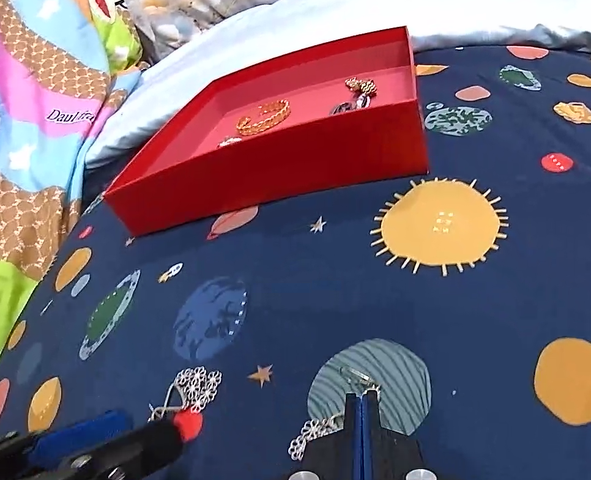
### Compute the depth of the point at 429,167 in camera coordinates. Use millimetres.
Close to 222 mm.

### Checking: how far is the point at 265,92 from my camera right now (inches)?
Roughly 17.5 in from the viewpoint.

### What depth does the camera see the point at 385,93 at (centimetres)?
It's roughly 33.7 cm from the lens.

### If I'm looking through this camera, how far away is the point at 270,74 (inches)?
It's about 16.8 in away.

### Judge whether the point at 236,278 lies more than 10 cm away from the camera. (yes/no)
Yes.

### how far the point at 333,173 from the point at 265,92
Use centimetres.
Best guess: 26.4 cm.

